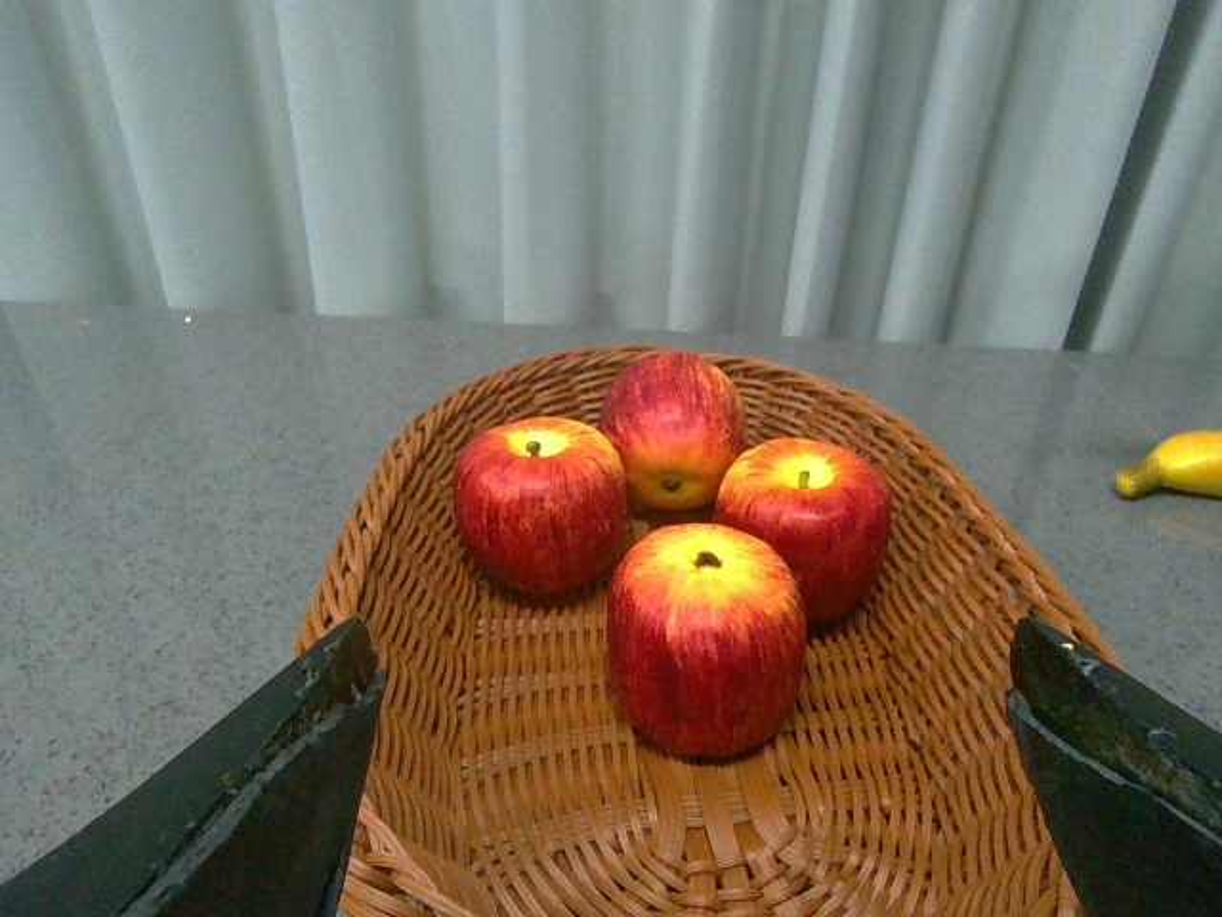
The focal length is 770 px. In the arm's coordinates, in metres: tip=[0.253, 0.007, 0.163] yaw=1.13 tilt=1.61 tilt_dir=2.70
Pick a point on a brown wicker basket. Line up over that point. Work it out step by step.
Brown wicker basket: pixel (516, 797)
Spot straight below the gripper: below the image
Offset right in the image ≈ -0.034 m
Offset up in the image ≈ 0.084 m
Image right, in the arm's axes = (cos(yaw), sin(yaw)) = (cos(1.13), sin(1.13)) = (0.427, 0.904)
Image up, in the arm's axes = (-sin(yaw), cos(yaw)) = (-0.904, 0.427)
Move = offset right × image right + offset up × image up = -0.034 × (0.427, 0.904) + 0.084 × (-0.904, 0.427) = (-0.090, 0.005) m
New position = tip + move = (0.253, 0.007) + (-0.090, 0.005) = (0.163, 0.012) m
Distance to move = √((-0.090)² + 0.005²) = 0.090 m
Already lined up (within 0.02 m)? 0.090 ≥ 0.02, so no
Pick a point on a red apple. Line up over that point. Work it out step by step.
Red apple: pixel (812, 497)
Spot straight below the gripper: below the image
Offset right in the image ≈ 0.069 m
Offset up in the image ≈ 0.164 m
Image right, in the arm's axes = (cos(yaw), sin(yaw)) = (cos(1.13), sin(1.13)) = (0.427, 0.904)
Image up, in the arm's axes = (-sin(yaw), cos(yaw)) = (-0.904, 0.427)
Move = offset right × image right + offset up × image up = 0.069 × (0.427, 0.904) + 0.164 × (-0.904, 0.427) = (-0.119, 0.132) m
New position = tip + move = (0.253, 0.007) + (-0.119, 0.132) = (0.134, 0.139) m
Distance to move = √((-0.119)² + 0.132²) = 0.178 m
Already lined up (within 0.02 m)? 0.178 ≥ 0.02, so no
